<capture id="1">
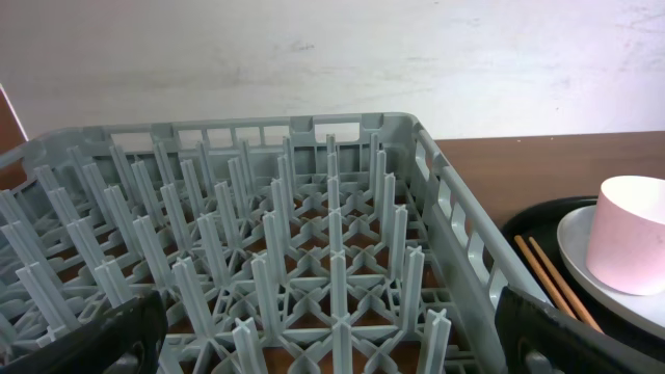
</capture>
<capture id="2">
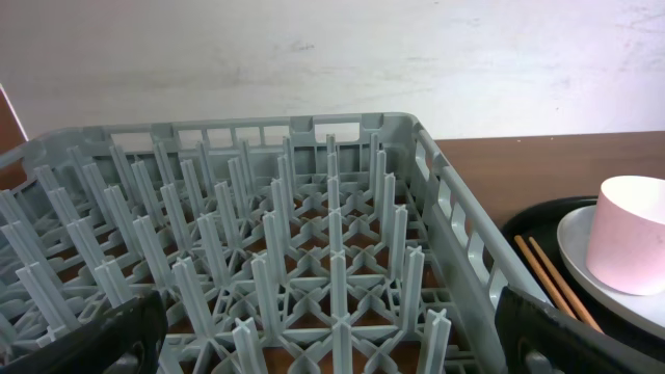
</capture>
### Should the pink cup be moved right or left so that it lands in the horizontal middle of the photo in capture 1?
left

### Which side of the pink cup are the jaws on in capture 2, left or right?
left

